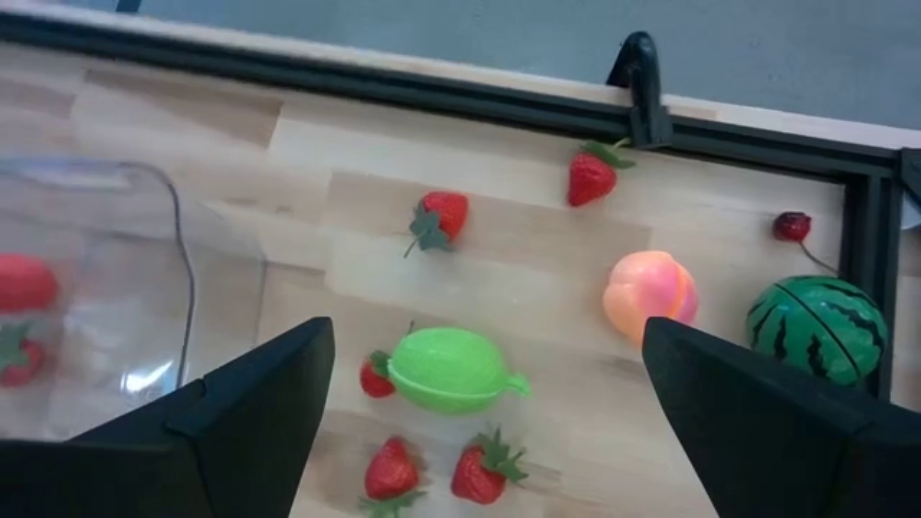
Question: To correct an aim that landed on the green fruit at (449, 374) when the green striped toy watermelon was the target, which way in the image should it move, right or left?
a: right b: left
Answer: a

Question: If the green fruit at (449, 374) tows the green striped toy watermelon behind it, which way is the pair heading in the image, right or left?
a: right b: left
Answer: b

